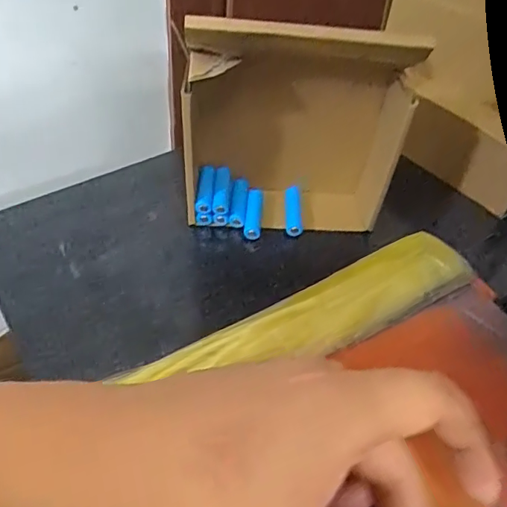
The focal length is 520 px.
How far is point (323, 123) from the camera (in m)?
0.382
